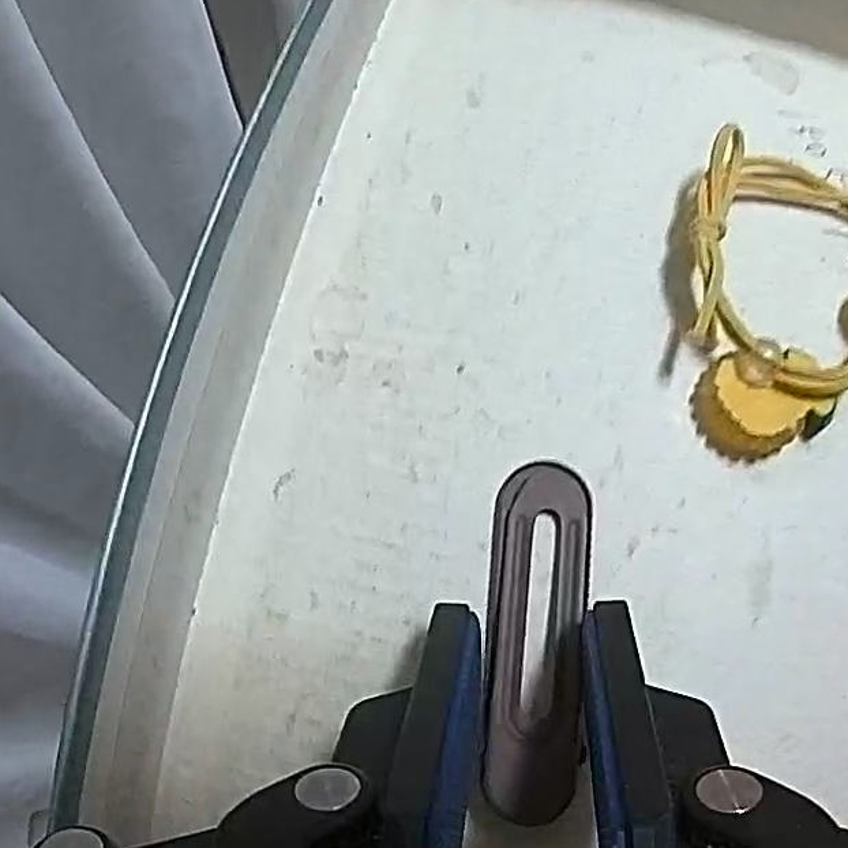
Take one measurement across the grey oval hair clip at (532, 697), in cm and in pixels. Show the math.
True size ≈ 5.8 cm
Endpoints: (526, 826), (544, 461)
Size in pixels = √((544 − 526)² + (826 − 461)²) = 365 px
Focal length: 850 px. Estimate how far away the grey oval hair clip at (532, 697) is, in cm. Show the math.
Depth = focal length × true size / size in pixels = 850 × 5.8 / 365 = 13.5 cm
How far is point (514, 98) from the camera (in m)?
0.163
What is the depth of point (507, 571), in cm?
13.1
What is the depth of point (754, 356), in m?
0.140
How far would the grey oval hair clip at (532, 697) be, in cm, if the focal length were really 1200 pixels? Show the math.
Depth = focal length × true size / size in pixels = 1200 × 5.8 / 365 = 19.1 cm
